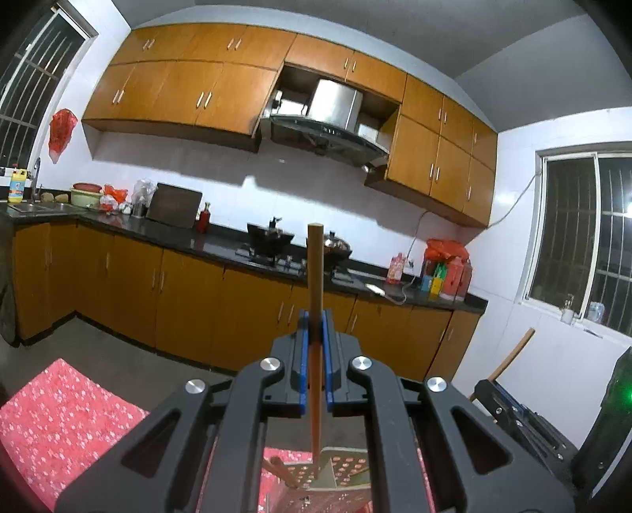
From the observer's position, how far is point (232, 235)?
5.785 feet

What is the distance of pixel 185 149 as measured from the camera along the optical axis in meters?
1.624

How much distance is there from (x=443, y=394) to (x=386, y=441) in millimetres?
27

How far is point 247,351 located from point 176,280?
0.590 metres

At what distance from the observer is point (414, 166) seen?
5.140 ft

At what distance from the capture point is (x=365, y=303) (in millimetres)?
1419

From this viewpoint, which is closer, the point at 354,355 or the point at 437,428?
the point at 437,428

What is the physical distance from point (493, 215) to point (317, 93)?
1790 mm

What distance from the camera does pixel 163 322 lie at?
4.013 ft

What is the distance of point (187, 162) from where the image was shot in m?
1.642

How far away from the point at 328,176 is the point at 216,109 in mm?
1003

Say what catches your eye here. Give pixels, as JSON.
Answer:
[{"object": "perforated metal utensil holder", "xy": [340, 470]}]

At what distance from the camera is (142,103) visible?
1.154m

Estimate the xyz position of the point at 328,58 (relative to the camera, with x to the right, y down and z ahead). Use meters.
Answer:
(0.098, -1.456, 1.337)

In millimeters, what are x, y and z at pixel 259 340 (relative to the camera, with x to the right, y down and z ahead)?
(-325, 486, 1342)

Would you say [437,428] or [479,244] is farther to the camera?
[479,244]

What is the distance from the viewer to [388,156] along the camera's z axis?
60.13 inches
